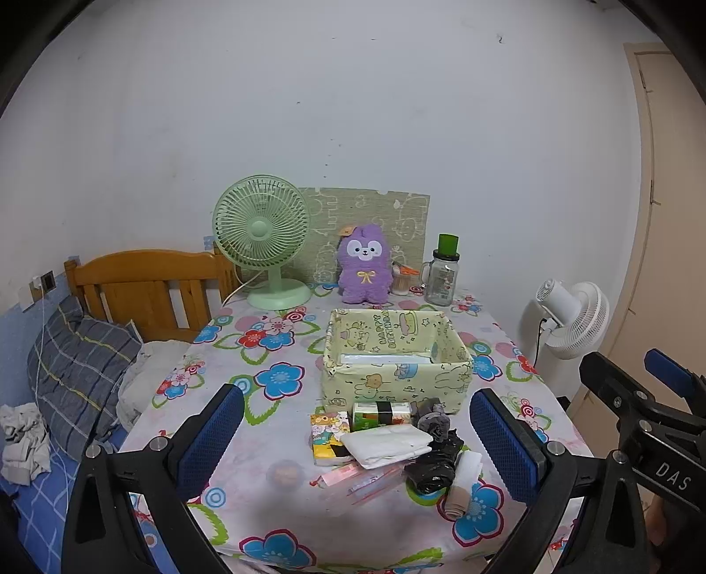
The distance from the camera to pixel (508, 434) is 7.5 centimetres.
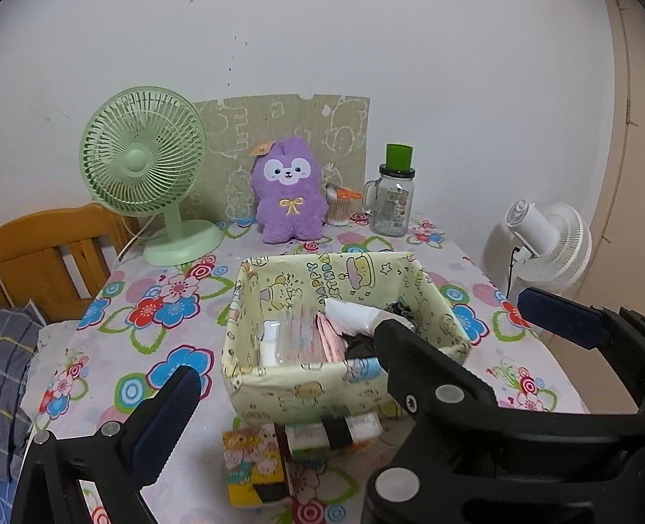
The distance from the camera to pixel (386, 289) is 33.7 centimetres.
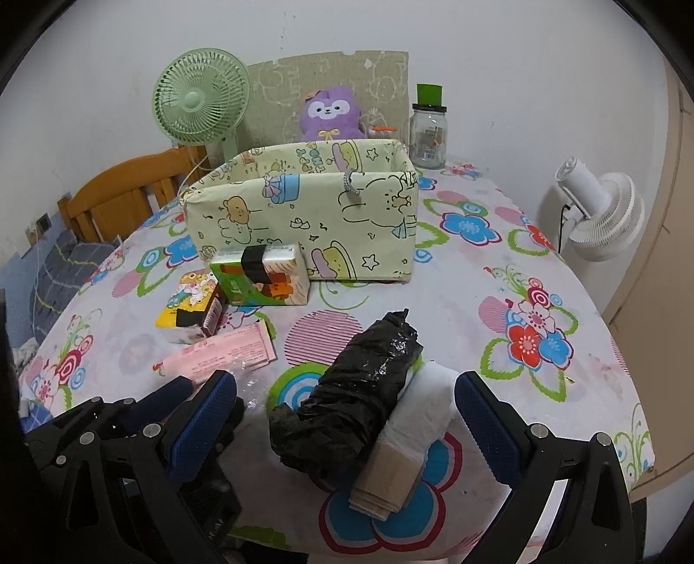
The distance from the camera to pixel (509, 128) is 49.9 centimetres.
